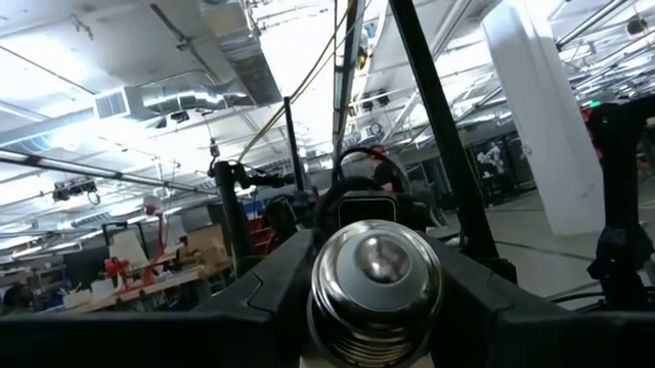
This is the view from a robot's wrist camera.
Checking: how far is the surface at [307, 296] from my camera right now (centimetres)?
8
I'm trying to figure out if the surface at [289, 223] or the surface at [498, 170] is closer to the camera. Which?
surface at [289, 223]
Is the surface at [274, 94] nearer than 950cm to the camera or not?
yes
